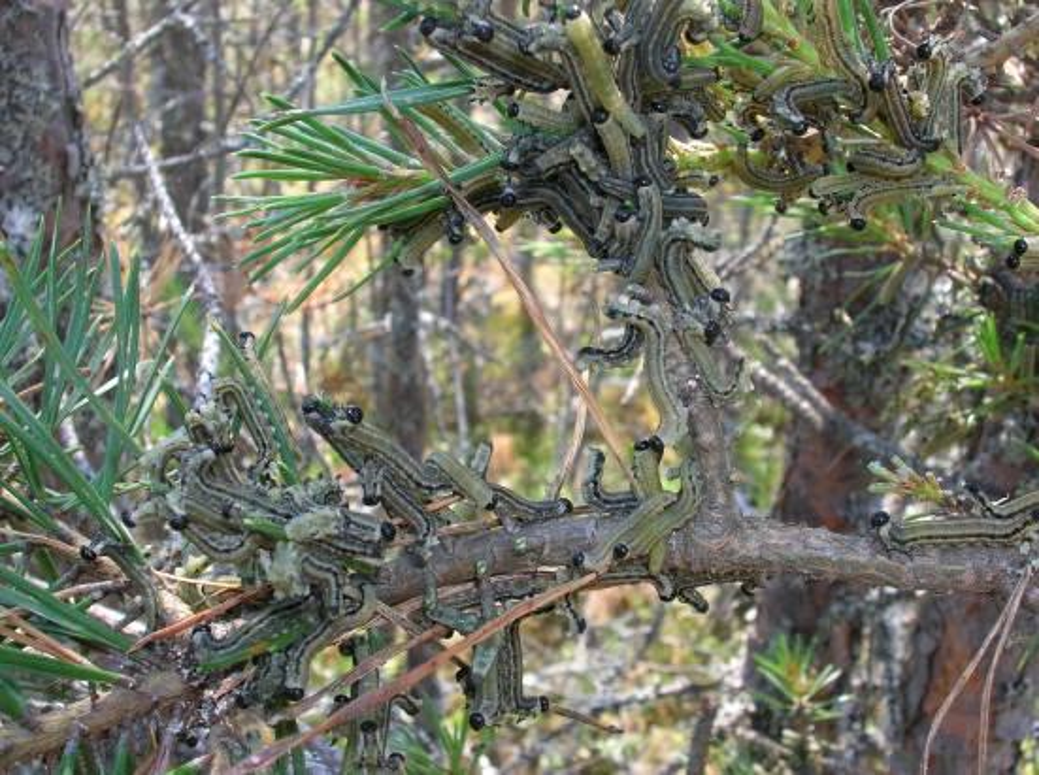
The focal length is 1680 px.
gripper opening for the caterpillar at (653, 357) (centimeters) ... 0.3
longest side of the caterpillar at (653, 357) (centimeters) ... 2.3
